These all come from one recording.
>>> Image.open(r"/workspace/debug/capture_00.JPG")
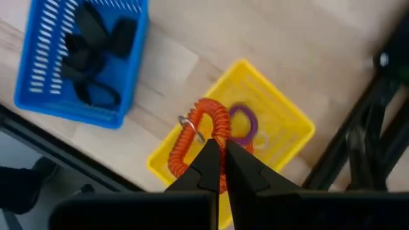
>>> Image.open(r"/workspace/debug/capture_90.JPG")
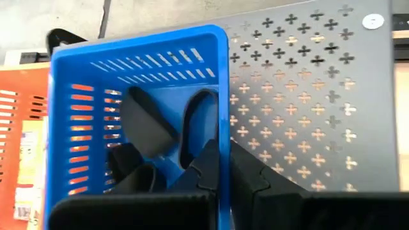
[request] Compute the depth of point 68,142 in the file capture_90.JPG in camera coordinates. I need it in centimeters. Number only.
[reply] 13.7
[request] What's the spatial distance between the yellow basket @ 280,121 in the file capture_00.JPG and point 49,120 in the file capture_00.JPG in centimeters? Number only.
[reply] 30.4
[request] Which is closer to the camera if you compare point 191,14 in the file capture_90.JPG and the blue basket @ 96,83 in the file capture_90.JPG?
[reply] blue basket @ 96,83 in the file capture_90.JPG
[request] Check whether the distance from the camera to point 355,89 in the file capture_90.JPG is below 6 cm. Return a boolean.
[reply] false
